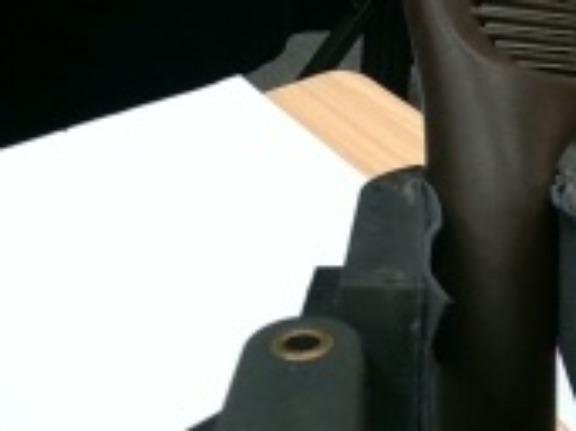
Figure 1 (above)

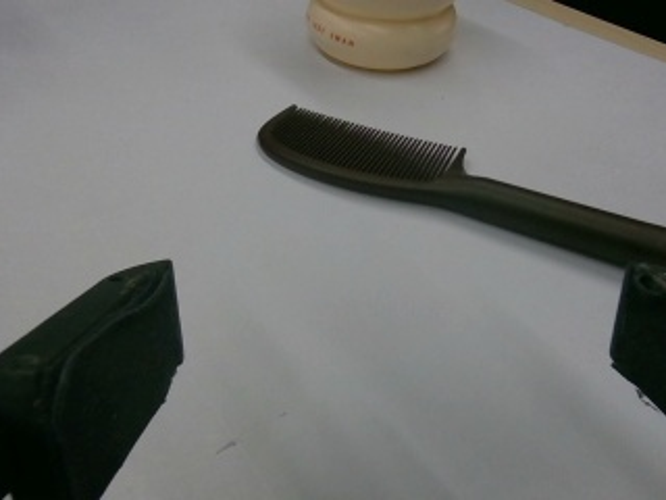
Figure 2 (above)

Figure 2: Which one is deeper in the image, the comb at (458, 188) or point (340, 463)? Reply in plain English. The comb at (458, 188), it's more distant.
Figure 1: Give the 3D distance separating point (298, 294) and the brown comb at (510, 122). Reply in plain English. My estimate is 0.288 m.
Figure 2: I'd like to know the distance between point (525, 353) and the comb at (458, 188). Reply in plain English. I get 0.077 m.
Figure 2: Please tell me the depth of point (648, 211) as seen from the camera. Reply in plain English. 0.212 m from the camera.
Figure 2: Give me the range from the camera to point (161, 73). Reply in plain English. Estimated at 0.290 m.
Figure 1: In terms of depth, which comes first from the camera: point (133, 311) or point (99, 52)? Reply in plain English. Point (133, 311) is closest.
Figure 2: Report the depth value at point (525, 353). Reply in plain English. I'd estimate 0.163 m.
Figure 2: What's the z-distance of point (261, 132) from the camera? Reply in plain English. About 0.241 m.
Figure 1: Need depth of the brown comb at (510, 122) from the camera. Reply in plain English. Looks like 0.079 m.
